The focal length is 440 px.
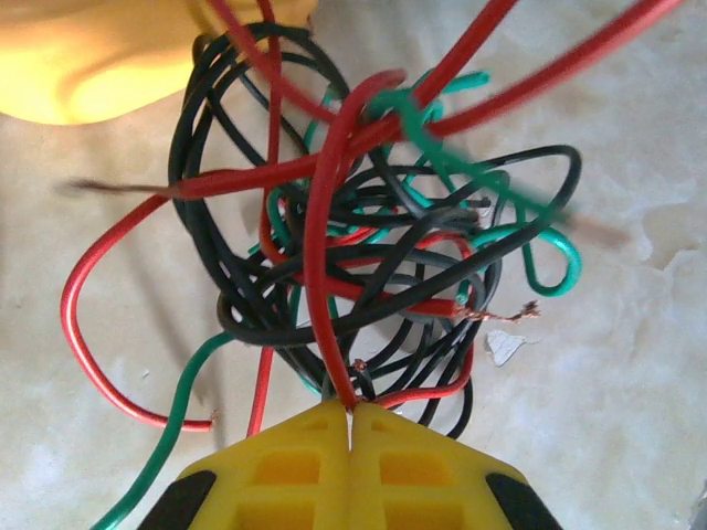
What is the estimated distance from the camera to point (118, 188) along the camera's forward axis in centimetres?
14.7

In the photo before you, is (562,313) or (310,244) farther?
(562,313)

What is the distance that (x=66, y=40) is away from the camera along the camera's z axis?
12.3cm

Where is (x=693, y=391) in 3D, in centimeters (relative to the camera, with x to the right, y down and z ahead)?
(14.8, 5.2, 18.3)

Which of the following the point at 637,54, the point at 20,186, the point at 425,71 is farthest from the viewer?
the point at 637,54

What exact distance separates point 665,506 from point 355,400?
159mm

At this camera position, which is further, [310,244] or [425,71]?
[425,71]

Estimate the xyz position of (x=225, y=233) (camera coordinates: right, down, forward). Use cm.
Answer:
(-4.2, -1.2, 15.4)

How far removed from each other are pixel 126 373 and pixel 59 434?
2.4 cm

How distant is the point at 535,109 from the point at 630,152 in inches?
2.12

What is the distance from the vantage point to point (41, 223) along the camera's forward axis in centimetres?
14.0

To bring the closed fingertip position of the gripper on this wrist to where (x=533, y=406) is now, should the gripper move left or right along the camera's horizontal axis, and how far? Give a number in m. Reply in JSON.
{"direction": "right", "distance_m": 0.070}

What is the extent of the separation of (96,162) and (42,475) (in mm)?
99

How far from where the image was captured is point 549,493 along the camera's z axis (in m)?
0.156

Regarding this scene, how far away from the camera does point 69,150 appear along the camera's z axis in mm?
148

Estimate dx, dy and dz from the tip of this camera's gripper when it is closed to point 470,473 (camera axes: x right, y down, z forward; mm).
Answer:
(18, -4, -29)

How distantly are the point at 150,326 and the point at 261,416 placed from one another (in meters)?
0.046

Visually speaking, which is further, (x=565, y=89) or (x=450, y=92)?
(x=565, y=89)

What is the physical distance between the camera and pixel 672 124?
0.225 m

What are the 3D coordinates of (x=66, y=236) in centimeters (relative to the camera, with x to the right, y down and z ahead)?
(-9.1, -1.0, 14.1)

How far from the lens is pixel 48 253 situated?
0.138m

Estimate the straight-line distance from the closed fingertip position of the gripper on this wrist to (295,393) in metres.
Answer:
0.055

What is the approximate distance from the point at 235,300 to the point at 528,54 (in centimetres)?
19.9

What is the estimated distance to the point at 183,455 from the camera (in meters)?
0.132

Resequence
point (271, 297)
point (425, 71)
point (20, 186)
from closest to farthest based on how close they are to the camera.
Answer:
point (271, 297) < point (20, 186) < point (425, 71)

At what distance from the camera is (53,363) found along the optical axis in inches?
5.13

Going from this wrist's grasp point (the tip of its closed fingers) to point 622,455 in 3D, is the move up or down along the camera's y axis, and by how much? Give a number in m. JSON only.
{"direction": "down", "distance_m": 0.038}
